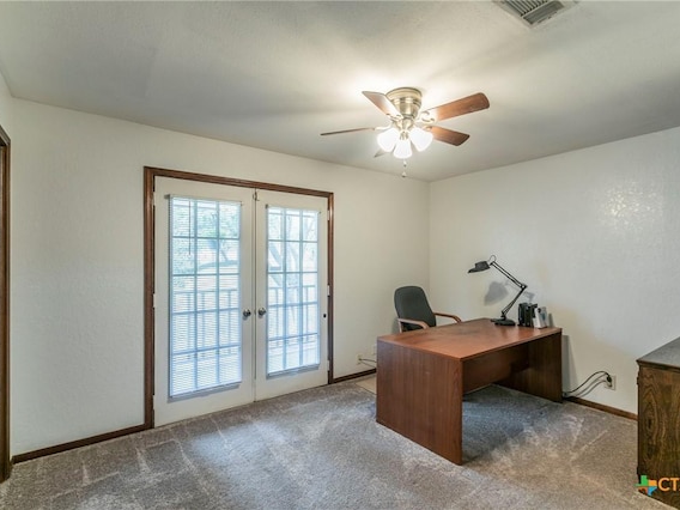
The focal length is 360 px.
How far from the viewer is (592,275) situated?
3221 millimetres

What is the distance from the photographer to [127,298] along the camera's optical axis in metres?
2.83

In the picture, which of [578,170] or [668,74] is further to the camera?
[578,170]

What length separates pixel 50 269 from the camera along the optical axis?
8.37 feet

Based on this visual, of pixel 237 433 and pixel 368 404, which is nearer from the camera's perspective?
pixel 237 433

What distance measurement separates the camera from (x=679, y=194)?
2.72 metres

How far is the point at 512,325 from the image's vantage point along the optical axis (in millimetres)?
3427

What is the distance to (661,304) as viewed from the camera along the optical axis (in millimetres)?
2813

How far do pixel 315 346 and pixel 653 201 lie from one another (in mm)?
3260

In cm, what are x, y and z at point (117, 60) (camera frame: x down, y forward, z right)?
(-101, 194, -115)

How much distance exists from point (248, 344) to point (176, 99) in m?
2.06

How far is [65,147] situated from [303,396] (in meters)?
2.77

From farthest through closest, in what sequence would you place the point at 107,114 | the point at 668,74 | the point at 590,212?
the point at 590,212 → the point at 107,114 → the point at 668,74

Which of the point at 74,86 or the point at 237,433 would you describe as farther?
the point at 237,433

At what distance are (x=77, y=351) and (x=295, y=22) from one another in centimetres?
258

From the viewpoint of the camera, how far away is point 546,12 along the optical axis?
147 centimetres

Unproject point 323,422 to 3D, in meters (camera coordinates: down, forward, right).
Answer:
(1.37, 2.98, -0.13)

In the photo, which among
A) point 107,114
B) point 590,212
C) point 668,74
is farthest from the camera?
point 590,212

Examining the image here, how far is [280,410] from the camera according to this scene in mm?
3223

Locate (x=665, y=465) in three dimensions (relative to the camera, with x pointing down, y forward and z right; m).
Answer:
(1.17, 1.94, 1.81)

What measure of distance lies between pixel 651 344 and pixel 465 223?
2.11 meters

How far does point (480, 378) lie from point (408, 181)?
2.61 meters

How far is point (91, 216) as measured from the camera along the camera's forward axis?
2.70 meters
